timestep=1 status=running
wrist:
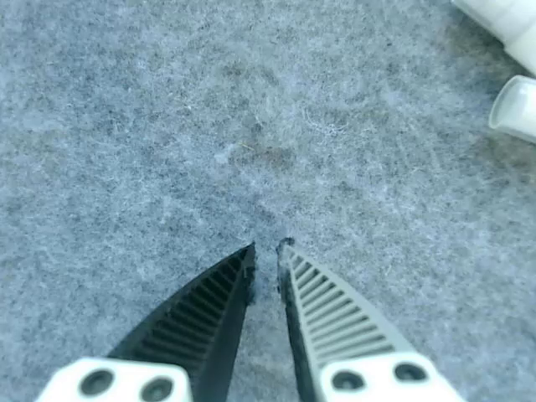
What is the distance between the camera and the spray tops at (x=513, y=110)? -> 12.3 centimetres from the camera.
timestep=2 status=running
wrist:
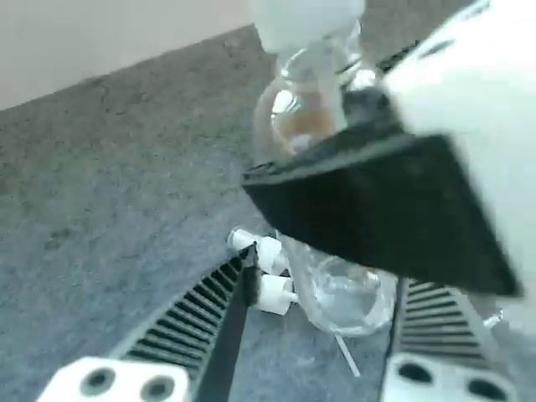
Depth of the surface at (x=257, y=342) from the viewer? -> It's 23.0 centimetres away.
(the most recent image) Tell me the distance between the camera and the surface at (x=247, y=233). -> Around 27.3 centimetres.
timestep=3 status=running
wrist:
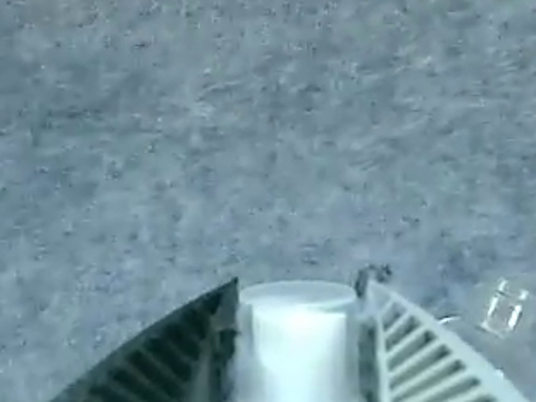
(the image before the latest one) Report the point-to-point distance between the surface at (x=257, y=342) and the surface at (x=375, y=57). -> Looks like 28.3 centimetres.
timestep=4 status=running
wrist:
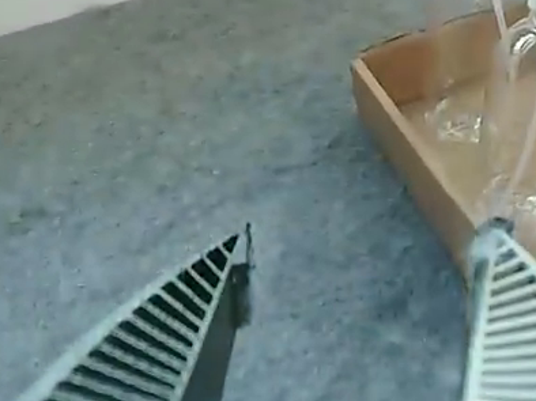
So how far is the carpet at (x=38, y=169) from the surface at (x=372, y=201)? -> The distance is about 18.9 centimetres.
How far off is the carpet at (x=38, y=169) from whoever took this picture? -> Somewhere near 34.9 centimetres.
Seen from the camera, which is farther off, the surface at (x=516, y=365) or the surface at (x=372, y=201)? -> The surface at (x=372, y=201) lies farther out.
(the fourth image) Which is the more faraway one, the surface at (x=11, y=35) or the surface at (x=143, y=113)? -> The surface at (x=11, y=35) is further away.
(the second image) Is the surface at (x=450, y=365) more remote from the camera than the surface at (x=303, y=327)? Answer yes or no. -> No
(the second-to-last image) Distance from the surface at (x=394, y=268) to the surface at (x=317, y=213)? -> About 2.9 centimetres.
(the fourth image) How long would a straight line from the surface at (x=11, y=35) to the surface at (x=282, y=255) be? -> It's about 29.5 centimetres.
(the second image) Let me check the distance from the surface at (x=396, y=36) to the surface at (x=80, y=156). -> roughly 32.2 centimetres
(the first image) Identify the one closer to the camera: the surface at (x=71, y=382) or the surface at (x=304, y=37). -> The surface at (x=71, y=382).
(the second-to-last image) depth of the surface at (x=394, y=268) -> Its depth is about 24.3 centimetres.
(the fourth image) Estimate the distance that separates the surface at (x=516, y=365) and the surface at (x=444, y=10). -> Roughly 20.1 centimetres in a straight line.
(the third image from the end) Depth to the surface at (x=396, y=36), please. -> 37.6 centimetres from the camera.
